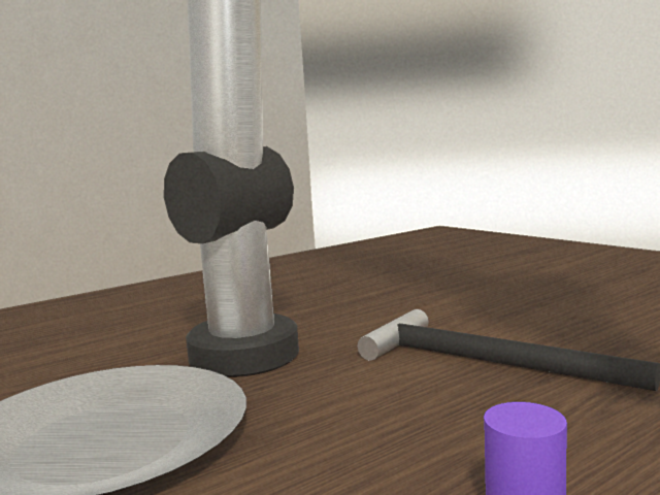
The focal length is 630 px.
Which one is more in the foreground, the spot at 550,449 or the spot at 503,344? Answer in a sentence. The spot at 550,449 is closer to the camera.
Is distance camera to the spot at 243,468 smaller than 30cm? no
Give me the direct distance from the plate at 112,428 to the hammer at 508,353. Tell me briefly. Somewhere around 37.5cm.
